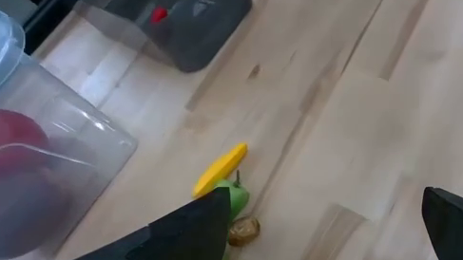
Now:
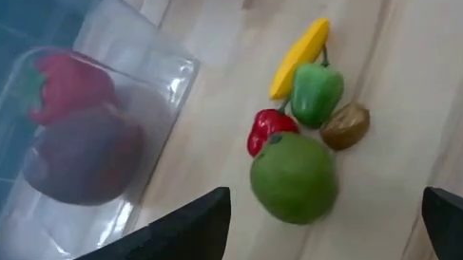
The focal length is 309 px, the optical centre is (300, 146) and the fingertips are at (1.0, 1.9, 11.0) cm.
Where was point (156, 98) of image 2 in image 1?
[91, 166]
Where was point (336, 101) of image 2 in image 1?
[239, 210]
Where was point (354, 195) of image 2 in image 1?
out of view
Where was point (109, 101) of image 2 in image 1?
[45, 165]
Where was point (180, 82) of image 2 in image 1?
[116, 154]
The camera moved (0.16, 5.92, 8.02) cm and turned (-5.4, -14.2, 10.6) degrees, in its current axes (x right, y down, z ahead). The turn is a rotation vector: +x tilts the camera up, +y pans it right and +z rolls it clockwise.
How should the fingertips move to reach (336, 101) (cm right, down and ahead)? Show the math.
Same point in image 1: (239, 210)
Lens distortion: small
Without the rotation = (239, 210) rotated by (5.4, 14.2, -10.6) degrees = (326, 182)
Disparity in y = 182 − 101 = 81 px
Pixels from centre = 182 − 146 = 36 px
Depth = (focal length × move down − pixels from centre × move ahead) / disparity = (309 × 5.92 − 36 × 8.02) / 81 = (1829.28 − 288.72) / 81 = 1540.56 / 81 = 19.0 cm
Right of the camera = (x − centre x) × depth / focal length = (336 − 300) × 19.0 / 309 = 2.2 cm
Down from the camera = (y − centre y) × depth / focal length = (101 − 146) × 19.0 / 309 = -2.8 cm
Offset = (right, down, depth) − fingertips = (2.2, -2.8, 19.0) − (1.0, 1.9, 11.0) = (1.2, -4.7, 8.0) cm
Between the fingers? no
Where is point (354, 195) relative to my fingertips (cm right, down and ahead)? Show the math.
Same point in image 1: out of view, so can't triangulate
Depth by eye ≈ 18.0 cm
Right of the camera = (x − centre x) × depth / focal length = (354 − 300) × 18.0 / 309 = 3.1 cm
Down from the camera = (y − centre y) × depth / focal length = (195 − 146) × 18.0 / 309 = 2.9 cm
Offset = (right, down, depth) − fingertips = (3.1, 2.9, 18.0) − (1.0, 1.9, 11.0) = (2.1, 1.0, 7.0) cm
Between the fingers? no
